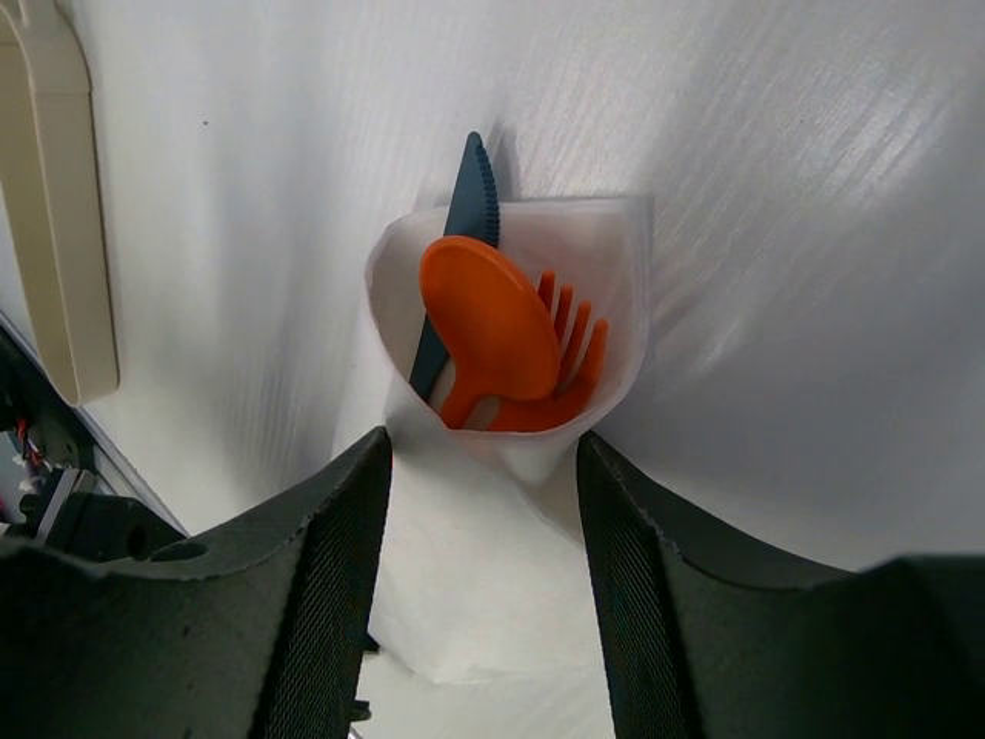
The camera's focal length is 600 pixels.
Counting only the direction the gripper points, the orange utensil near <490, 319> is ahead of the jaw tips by 1 centimeter.
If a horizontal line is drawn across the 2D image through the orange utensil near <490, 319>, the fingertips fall below it.
